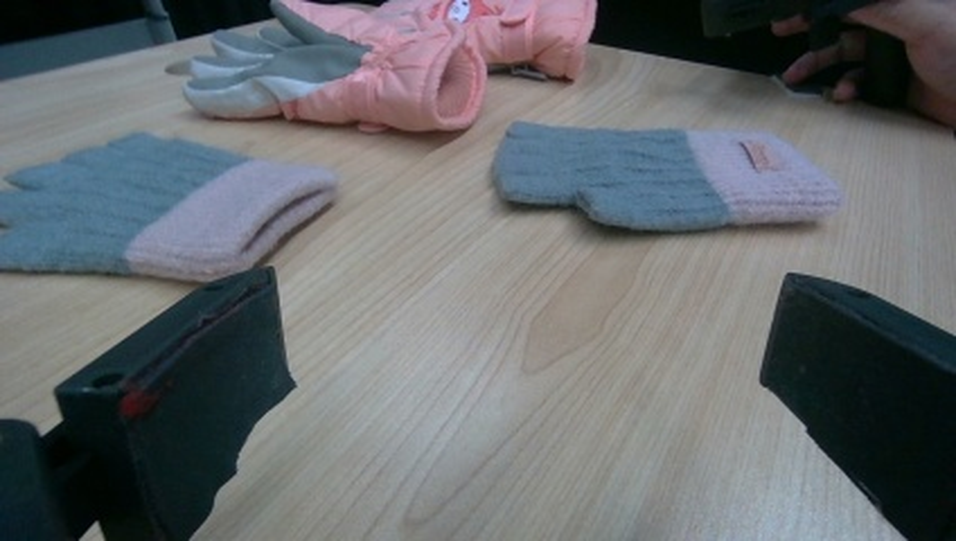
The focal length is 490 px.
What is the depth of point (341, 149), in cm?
28.5
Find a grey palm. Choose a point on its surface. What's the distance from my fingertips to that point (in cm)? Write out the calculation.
Where the fingertips would meet: at (519, 303), depth ~ 11.4 cm
Grey palm: at (307, 68), depth ~ 29.7 cm
Forward = object depth - fingertip depth = 29.7 - 11.4 = 18.3 cm
Right of the fingertips ~ -11.4 cm
Down from the fingertips ~ -13.1 cm
Distance = sqrt(forward**2 + right**2 + down**2) = sqrt(18.3**2 + (-11.4)**2 + (-13.1)**2) = 25.2 cm
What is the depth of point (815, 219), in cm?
22.4
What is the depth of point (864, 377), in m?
0.070
